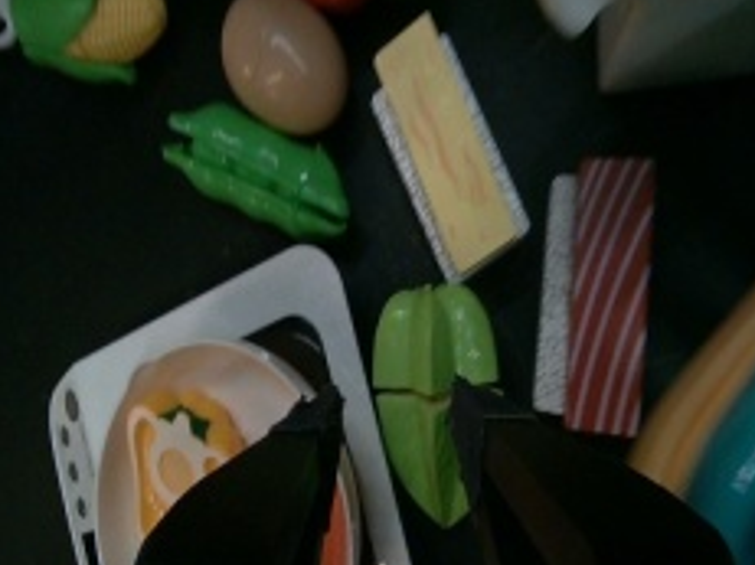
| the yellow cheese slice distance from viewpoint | 20 cm |
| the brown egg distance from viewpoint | 22 cm |
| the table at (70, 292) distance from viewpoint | 28 cm |
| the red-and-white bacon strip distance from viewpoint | 19 cm |
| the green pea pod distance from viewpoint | 23 cm |
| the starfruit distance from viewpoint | 20 cm |
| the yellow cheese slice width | 4 cm |
